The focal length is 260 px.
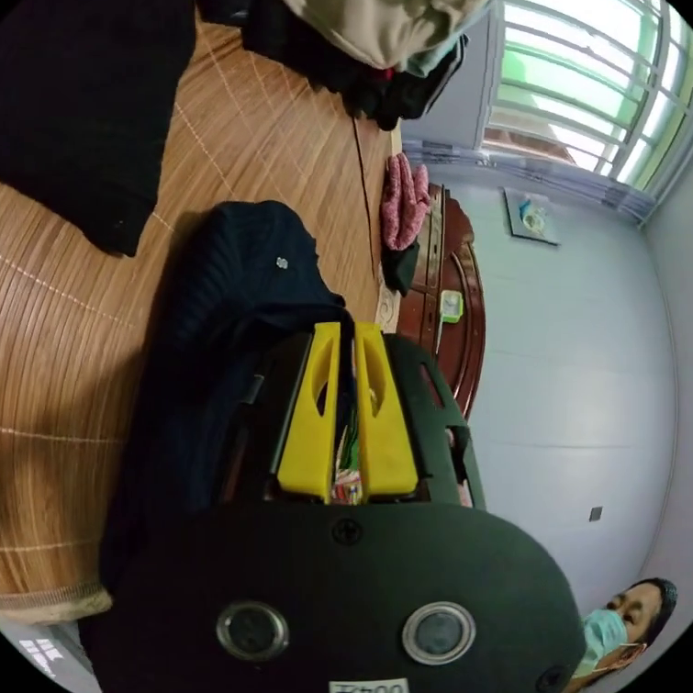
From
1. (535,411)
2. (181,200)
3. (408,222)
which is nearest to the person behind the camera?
(181,200)

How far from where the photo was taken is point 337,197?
0.405m

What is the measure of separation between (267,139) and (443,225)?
1.646 metres

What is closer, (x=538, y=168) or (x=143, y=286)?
(x=143, y=286)

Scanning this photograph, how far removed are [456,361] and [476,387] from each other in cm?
18.8

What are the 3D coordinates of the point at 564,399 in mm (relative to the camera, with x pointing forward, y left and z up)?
(1227, -1314, -341)

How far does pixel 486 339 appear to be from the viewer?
143.1 centimetres

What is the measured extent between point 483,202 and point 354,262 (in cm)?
179.1

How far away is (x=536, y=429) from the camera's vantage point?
4.023 feet

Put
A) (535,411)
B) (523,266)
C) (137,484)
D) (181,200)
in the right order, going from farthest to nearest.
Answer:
(523,266) > (535,411) > (181,200) > (137,484)

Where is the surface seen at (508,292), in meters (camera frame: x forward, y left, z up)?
(1.477, -1.056, 0.341)

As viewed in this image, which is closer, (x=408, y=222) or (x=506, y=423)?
(x=408, y=222)

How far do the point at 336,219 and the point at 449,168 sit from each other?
2003 mm

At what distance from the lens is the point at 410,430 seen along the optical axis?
0.076 meters

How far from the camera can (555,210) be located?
153.8 centimetres

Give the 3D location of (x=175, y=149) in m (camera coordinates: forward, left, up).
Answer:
(0.106, 0.103, 0.116)

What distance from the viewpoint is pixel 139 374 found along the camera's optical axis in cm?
12.0

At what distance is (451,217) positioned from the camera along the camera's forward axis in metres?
1.606

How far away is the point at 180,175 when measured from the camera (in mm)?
118

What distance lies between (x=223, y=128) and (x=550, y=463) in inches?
72.39

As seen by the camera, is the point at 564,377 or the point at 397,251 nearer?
the point at 397,251

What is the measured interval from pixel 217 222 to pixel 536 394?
169.7 cm

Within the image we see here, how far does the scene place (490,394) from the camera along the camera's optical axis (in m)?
1.343
